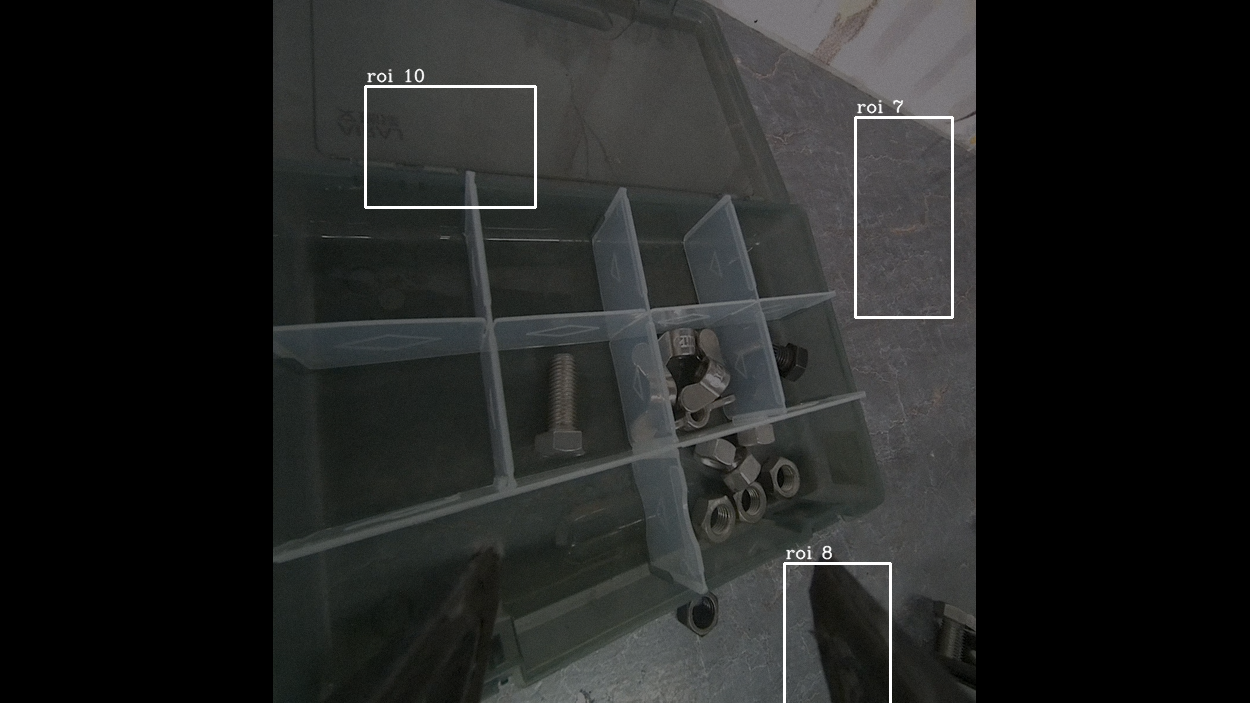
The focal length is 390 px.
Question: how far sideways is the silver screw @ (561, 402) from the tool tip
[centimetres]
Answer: Looks like 5 centimetres to the left.

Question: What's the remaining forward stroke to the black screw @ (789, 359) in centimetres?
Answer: Looks like 18 centimetres.

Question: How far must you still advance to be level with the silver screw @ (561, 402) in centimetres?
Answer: The silver screw @ (561, 402) is 11 centimetres ahead.

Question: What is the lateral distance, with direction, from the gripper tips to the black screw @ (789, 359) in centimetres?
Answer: My estimate is 10 centimetres to the right.

